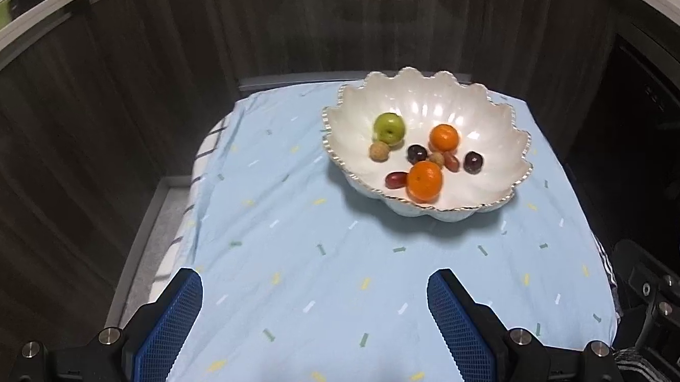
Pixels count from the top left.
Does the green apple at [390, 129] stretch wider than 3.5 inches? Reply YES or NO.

NO

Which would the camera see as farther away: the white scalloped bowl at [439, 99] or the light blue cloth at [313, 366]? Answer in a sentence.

Out of the white scalloped bowl at [439, 99] and the light blue cloth at [313, 366], the one further from the camera is the white scalloped bowl.

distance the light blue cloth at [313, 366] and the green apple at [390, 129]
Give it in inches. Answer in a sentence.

The estimated distance from the green apple at [390, 129] to the light blue cloth at [313, 366] is 12.4 inches.

